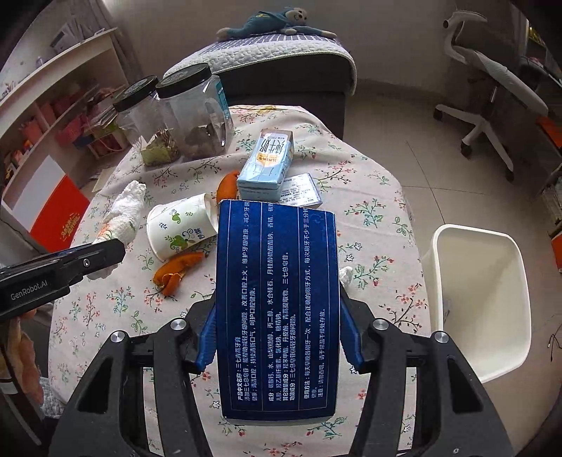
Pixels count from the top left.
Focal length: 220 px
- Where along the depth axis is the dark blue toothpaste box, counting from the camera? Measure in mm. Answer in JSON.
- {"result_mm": 87}
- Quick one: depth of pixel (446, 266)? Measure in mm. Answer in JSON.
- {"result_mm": 284}
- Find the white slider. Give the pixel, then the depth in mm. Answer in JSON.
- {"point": null, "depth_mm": null}
